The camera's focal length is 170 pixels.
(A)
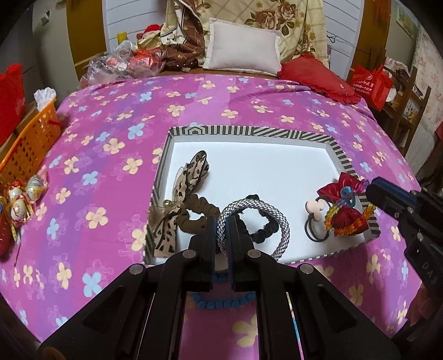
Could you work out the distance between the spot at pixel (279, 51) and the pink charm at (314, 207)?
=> 100.5 cm
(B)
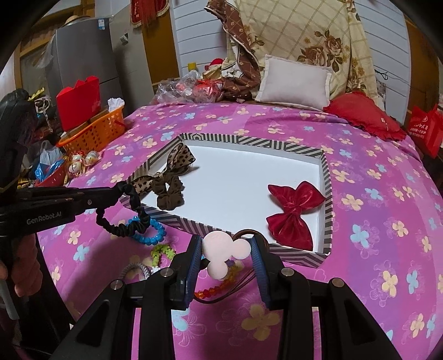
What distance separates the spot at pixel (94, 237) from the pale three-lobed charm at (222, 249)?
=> 25.9 cm
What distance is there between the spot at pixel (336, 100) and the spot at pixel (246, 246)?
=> 93.0 cm
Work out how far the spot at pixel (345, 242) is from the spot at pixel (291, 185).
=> 13.1 cm
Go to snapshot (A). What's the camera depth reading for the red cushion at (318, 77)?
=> 57.7 cm
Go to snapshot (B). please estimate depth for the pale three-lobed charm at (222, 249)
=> 11.7 cm
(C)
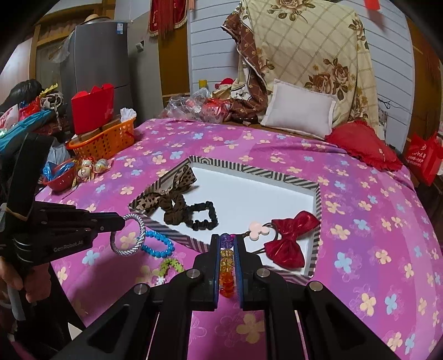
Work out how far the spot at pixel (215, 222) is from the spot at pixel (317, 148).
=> 49.9 cm
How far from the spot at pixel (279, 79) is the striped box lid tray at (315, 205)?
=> 100.3 cm
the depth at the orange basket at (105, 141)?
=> 53.3 cm
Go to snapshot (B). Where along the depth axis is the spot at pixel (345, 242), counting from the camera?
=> 18.7 cm
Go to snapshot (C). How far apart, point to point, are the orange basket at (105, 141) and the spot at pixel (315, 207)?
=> 72.9 cm
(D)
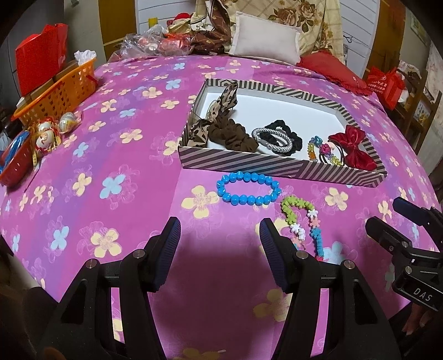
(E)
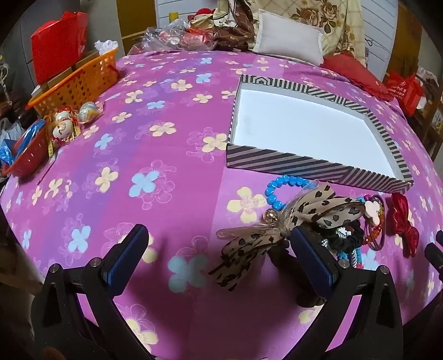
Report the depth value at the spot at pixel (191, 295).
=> 12.3 cm
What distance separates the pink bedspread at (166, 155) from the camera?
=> 21.6 cm
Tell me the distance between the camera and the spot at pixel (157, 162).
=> 21.0 cm
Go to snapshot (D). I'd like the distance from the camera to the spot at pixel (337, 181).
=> 20.6 cm
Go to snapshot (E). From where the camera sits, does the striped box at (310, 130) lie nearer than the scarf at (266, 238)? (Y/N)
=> N
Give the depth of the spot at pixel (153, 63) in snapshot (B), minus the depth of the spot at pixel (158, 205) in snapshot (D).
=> 89.2 cm
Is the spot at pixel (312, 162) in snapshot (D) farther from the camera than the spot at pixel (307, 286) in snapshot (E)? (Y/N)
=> Y
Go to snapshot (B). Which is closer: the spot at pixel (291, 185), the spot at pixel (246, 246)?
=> the spot at pixel (246, 246)
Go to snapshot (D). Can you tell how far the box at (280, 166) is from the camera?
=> 19.3 cm
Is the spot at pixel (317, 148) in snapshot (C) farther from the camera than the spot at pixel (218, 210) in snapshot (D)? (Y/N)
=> Y
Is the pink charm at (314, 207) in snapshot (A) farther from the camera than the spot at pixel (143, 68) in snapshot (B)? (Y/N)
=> N
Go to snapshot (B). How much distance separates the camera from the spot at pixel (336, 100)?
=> 63.1 cm
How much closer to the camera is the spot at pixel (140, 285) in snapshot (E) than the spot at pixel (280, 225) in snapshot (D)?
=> 5.0 cm
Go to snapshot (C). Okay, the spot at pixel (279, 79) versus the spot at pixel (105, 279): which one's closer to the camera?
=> the spot at pixel (105, 279)
